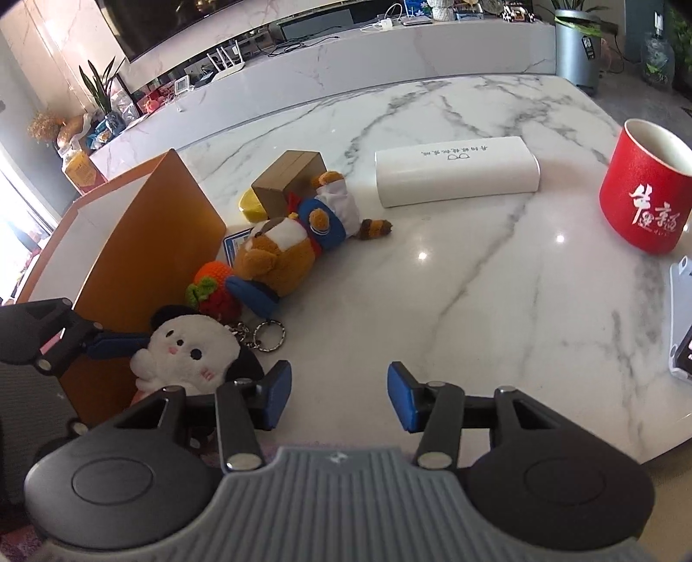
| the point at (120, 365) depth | 18.8 cm |
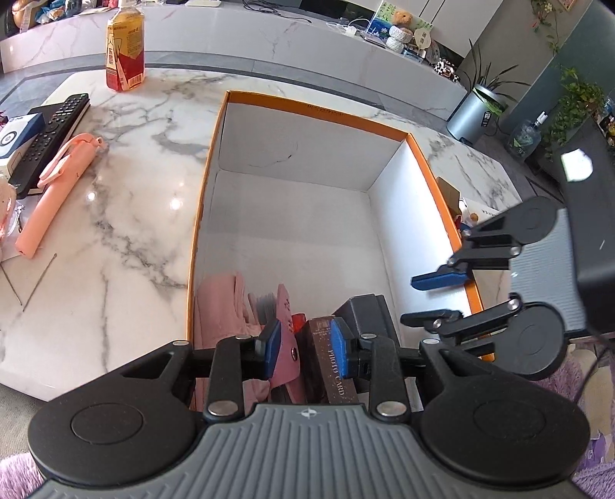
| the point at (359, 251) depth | 34.1 cm |
